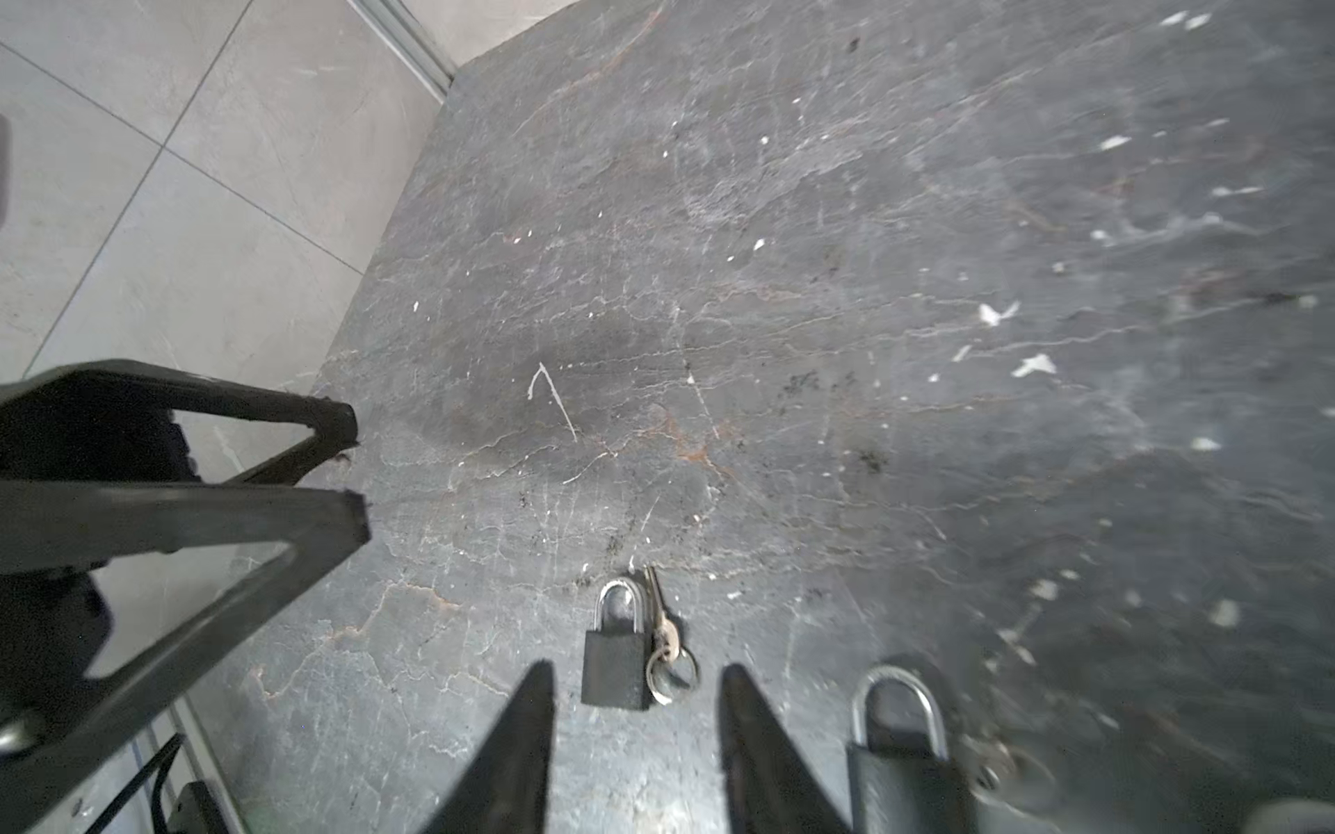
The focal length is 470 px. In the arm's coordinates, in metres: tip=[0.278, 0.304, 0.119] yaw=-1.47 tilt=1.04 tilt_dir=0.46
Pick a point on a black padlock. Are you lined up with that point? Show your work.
Black padlock: pixel (617, 667)
Where the gripper would land if lowered vertically: (780, 674)
Offset right in the picture ≈ -0.068 m
Offset up in the picture ≈ 0.003 m
Picture right, in the arm's axes = (cos(yaw), sin(yaw)) = (cos(-1.47), sin(-1.47)) = (0.101, -0.995)
Picture up, in the arm's axes = (-sin(yaw), cos(yaw)) = (0.995, 0.101)
Move = offset right * picture right + offset up * picture up = -0.068 * (0.101, -0.995) + 0.003 * (0.995, 0.101) = (-0.004, 0.068) m
Target = tip + move = (0.278, 0.304) + (-0.004, 0.068) = (0.274, 0.372) m
Distance to move = sqrt((-0.004)^2 + 0.068^2) = 0.068 m
Lined up (within 0.02 m)? 0.068 >= 0.02, so no
